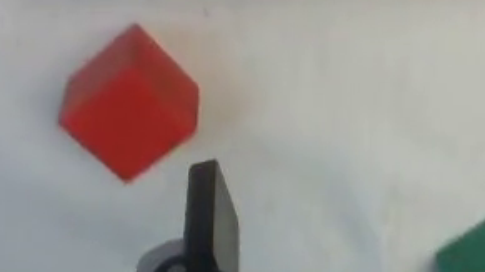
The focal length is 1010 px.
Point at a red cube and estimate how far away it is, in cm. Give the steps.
Position in the image: (129, 105)
Endpoints: (88, 149), (175, 62)
Size in pixels = √((175 − 88)² + (149 − 62)²) = 123 px
Actual size ≈ 6.5 cm
Distance = focal length × actual size / size in pixels = 1010 × 6.5 / 123 = 53.4 cm
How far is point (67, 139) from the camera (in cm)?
55.6
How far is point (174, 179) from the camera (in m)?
0.57
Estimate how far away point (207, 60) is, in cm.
53.0
